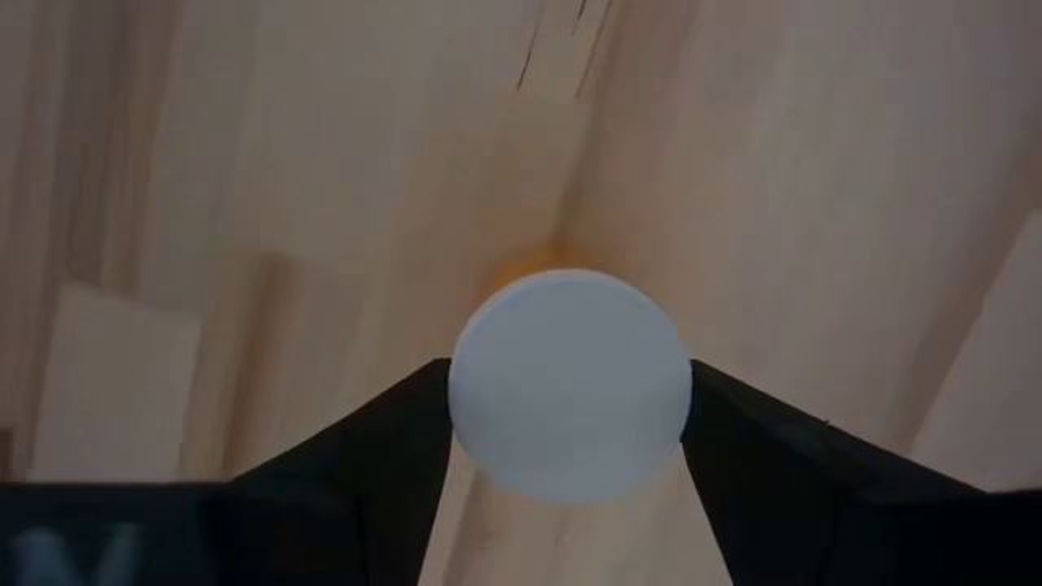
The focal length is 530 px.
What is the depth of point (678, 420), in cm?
9.7
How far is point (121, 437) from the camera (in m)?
0.165
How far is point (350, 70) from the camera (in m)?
0.144
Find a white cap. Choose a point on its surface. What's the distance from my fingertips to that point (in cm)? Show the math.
Where the fingertips would meet: pixel (573, 390), depth ≈ 11.0 cm
White cap: pixel (570, 373), depth ≈ 9.6 cm
Ahead = object depth - fingertip depth = 9.6 - 11.0 = -1.4 cm
Right of the fingertips ≈ -0.2 cm
Down from the fingertips ≈ -0.5 cm
Distance = sqrt(ahead^2 + right^2 + down^2) = sqrt((-1.4)^2 + (-0.2)^2 + (-0.5)^2) = 1.5 cm
